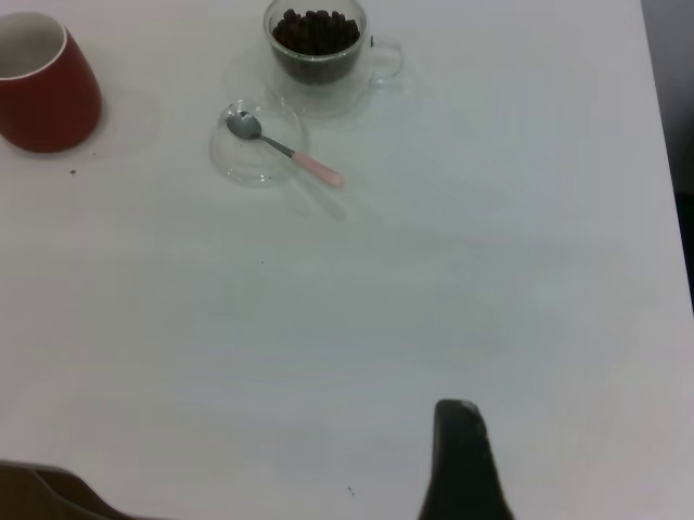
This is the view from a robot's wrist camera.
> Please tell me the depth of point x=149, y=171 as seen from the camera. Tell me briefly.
0.549 m from the camera.
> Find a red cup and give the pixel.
x=43, y=91
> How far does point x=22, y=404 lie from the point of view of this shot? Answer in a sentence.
I'd say 0.457 m.
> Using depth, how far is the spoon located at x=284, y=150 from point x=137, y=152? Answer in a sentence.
That's roughly 0.123 m.
